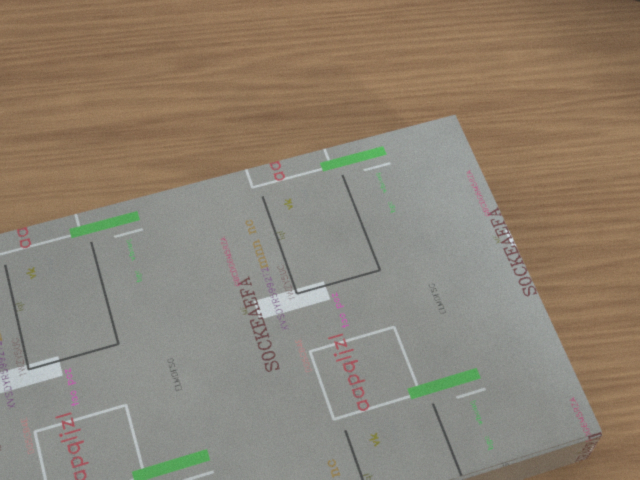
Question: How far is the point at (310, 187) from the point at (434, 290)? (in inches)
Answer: Approx. 2.3 in.

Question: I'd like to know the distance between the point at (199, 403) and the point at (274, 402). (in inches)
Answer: Approx. 1.0 in.

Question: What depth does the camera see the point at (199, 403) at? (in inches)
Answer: Approx. 15.3 in.

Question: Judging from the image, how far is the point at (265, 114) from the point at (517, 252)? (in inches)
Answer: Approx. 4.7 in.

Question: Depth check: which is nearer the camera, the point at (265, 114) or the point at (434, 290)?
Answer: The point at (434, 290).

